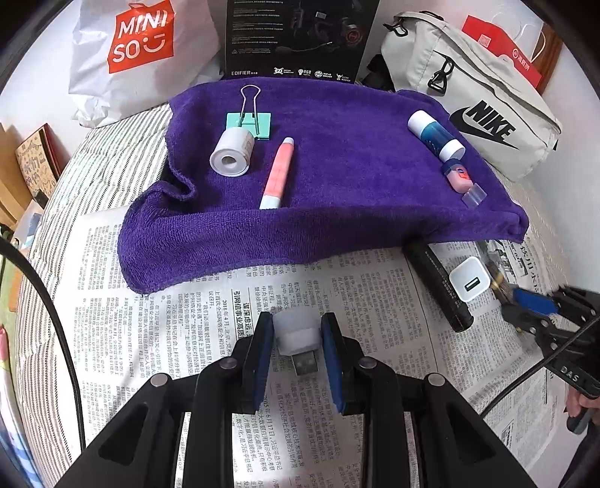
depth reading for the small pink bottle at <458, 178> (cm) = 18.6
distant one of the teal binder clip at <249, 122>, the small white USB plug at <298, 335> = teal binder clip
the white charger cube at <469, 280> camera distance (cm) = 12.5
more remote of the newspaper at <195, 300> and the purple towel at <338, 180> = purple towel
